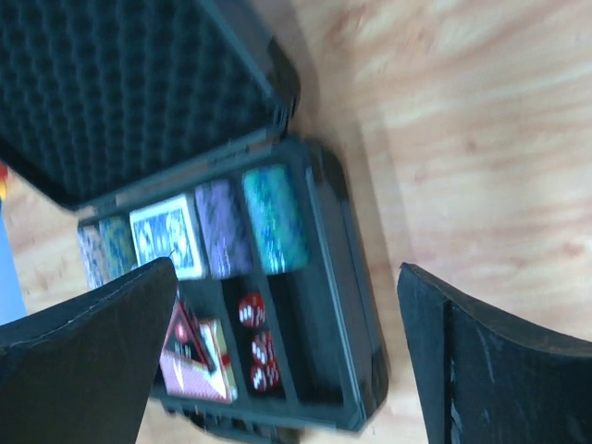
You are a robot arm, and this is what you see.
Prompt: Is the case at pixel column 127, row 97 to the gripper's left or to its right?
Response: left

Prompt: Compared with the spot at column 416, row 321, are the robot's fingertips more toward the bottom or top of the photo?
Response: top

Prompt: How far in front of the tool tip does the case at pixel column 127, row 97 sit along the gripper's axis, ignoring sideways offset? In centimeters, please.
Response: 19.0

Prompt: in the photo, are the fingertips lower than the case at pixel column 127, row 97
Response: yes

